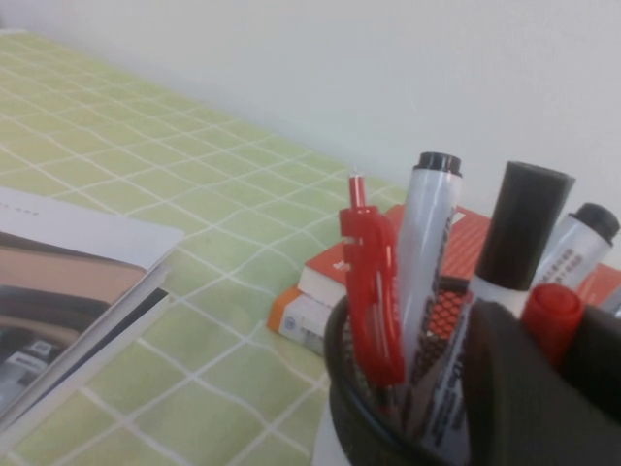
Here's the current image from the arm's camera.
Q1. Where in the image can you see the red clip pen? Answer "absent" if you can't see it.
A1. (374, 292)

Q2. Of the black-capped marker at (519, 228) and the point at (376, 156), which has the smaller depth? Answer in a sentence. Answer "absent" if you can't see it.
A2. Of the black-capped marker at (519, 228) and the point at (376, 156), the lower depth value goes to the black-capped marker at (519, 228).

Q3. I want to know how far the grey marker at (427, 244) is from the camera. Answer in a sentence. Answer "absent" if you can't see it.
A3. Seen from the camera, the grey marker at (427, 244) lies at a depth of 17.3 cm.

